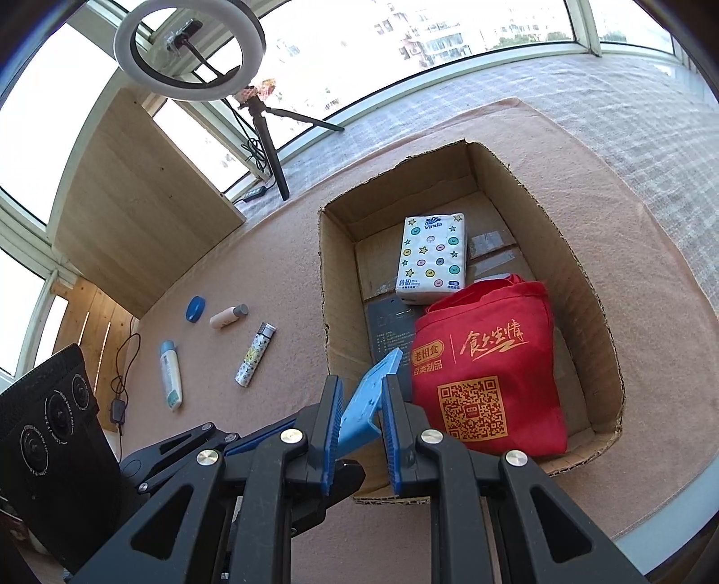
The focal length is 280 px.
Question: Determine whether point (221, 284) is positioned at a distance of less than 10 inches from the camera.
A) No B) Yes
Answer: A)

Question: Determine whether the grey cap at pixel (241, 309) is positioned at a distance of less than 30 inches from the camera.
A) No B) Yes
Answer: B)

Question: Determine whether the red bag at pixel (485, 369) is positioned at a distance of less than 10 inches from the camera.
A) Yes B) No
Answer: A)

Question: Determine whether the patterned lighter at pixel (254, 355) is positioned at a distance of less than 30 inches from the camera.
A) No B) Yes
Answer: B)

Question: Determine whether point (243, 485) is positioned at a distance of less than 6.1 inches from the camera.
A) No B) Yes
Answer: B)

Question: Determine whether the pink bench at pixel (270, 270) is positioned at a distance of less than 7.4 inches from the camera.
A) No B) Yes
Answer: A)

